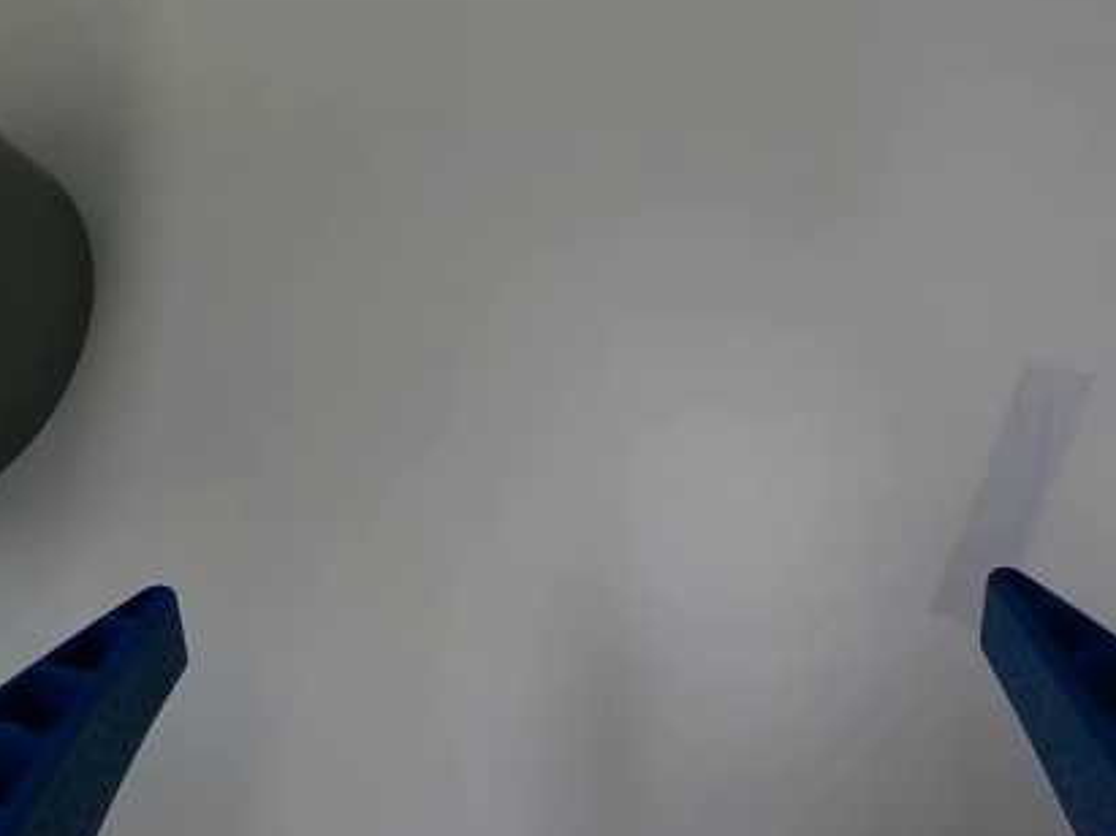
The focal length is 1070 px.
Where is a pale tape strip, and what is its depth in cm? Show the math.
Location: (1011, 495)
Opposite edges: (961, 622), (1060, 369)
Span in pixels = √((1060 − 961)² + (622 − 369)²) = 272 px
Physical span ≈ 8.2 cm
Depth = focal length × physical span / span in pixels = 1070 × 8.2 / 272 = 32.3 cm
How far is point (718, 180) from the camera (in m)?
0.364
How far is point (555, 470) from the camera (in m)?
0.347
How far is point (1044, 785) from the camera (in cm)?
29.7
